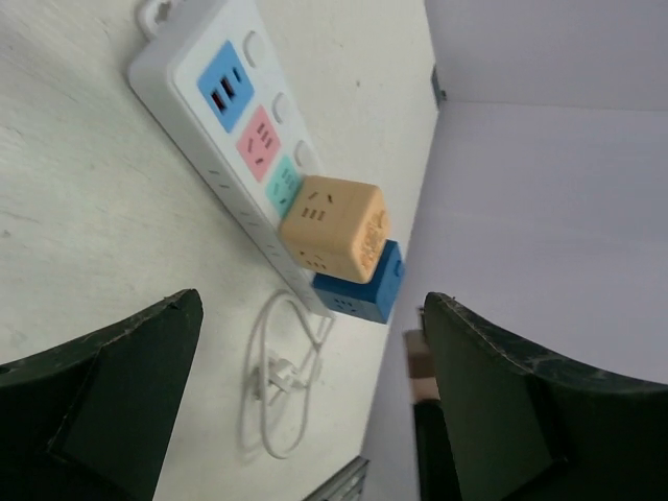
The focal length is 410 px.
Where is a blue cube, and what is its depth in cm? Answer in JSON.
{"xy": [370, 302], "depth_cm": 33.3}
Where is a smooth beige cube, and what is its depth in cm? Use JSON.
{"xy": [335, 229], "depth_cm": 27.0}
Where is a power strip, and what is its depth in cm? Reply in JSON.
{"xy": [210, 78], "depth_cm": 20.0}
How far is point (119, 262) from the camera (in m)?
0.209
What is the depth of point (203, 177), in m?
0.247
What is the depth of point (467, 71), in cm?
74.1
